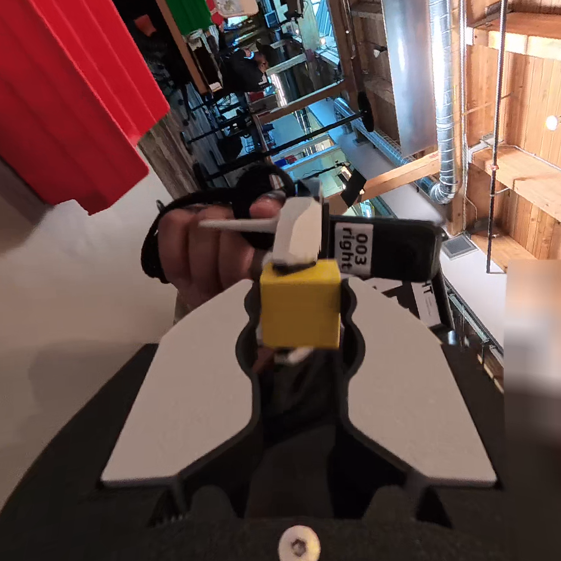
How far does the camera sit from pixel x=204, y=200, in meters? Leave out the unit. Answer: 0.240
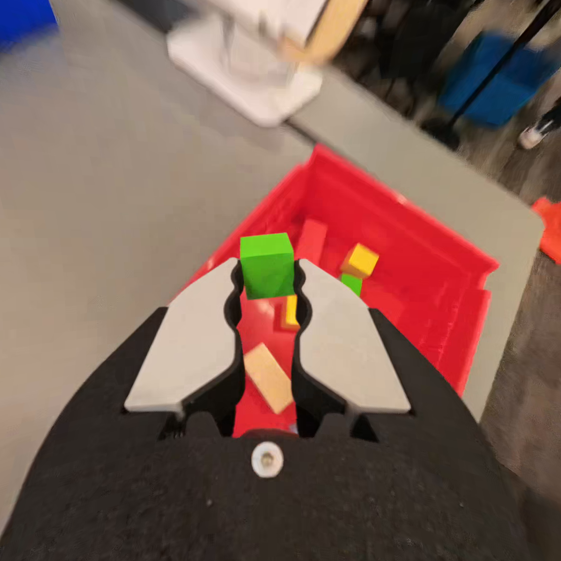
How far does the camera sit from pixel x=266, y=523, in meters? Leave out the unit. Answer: 0.041
